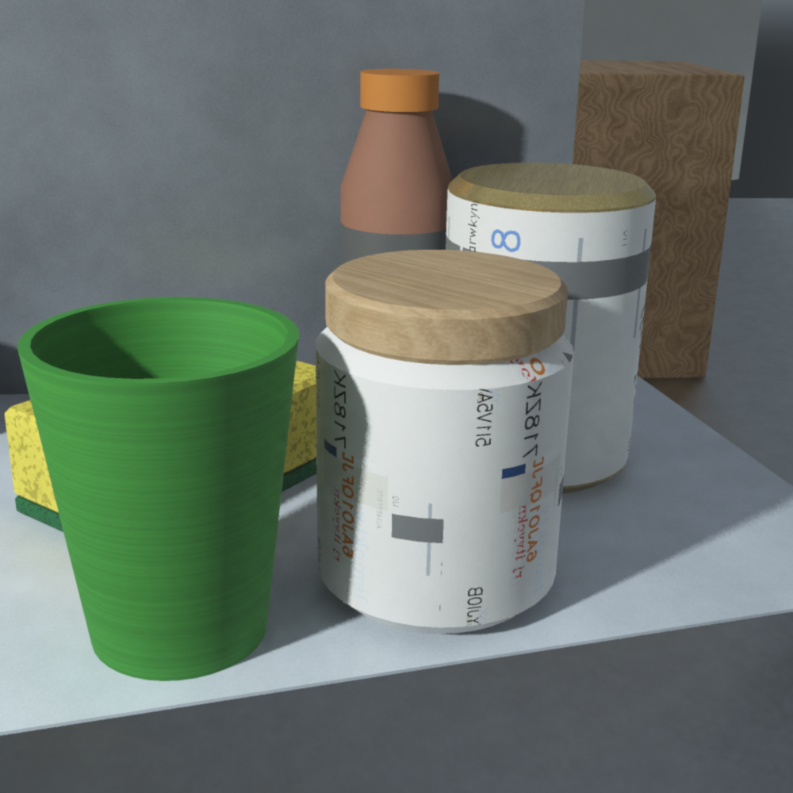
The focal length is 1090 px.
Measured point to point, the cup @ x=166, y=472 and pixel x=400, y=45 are 0.25 m apart.
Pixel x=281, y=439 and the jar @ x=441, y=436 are 0.04 m apart.
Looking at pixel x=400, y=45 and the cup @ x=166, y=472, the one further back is pixel x=400, y=45.
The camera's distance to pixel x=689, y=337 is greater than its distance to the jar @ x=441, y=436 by 2.53 m.
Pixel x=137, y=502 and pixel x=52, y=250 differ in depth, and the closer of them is pixel x=137, y=502.
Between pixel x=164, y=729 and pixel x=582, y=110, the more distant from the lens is pixel x=582, y=110.
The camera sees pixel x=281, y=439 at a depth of 0.28 m.
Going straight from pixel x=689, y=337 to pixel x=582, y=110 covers 0.66 m.
